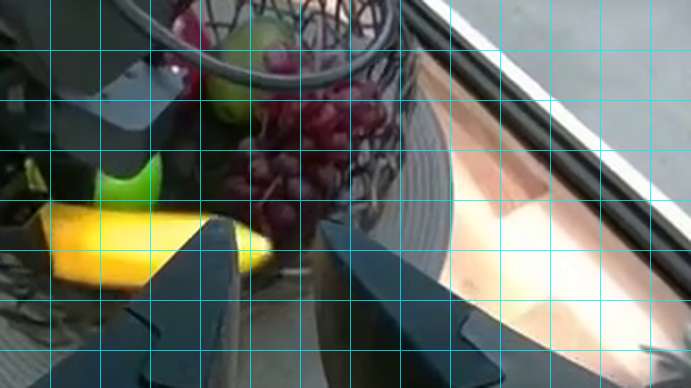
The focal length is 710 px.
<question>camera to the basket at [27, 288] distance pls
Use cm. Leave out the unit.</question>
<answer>36.5</answer>
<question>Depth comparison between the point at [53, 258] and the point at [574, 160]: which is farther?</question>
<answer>point at [574, 160]</answer>
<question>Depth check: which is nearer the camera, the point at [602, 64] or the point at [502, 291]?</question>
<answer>point at [502, 291]</answer>
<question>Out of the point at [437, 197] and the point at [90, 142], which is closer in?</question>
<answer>point at [90, 142]</answer>
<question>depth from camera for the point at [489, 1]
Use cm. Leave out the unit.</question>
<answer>172.8</answer>
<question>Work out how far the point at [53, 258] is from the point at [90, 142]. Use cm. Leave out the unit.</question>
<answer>9.1</answer>
